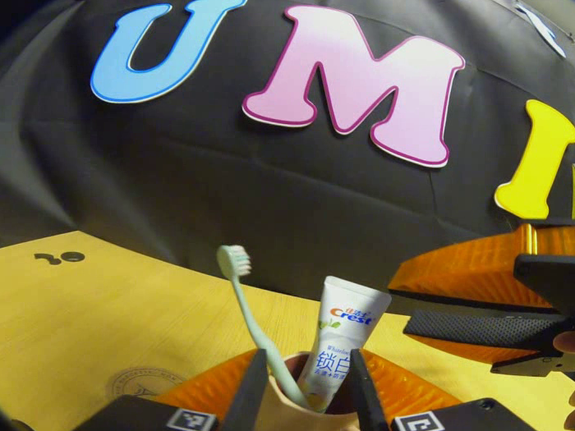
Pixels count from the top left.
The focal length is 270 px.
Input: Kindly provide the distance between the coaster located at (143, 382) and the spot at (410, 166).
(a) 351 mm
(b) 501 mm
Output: b
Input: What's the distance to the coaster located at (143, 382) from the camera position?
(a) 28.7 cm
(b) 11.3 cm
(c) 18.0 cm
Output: c
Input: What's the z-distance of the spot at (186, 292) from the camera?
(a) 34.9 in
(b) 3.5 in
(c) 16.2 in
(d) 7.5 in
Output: c
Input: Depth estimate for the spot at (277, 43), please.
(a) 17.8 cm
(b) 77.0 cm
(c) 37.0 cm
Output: c
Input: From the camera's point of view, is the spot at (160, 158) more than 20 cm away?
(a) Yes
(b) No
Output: a
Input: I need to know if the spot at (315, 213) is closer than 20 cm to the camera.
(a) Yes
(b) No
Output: b
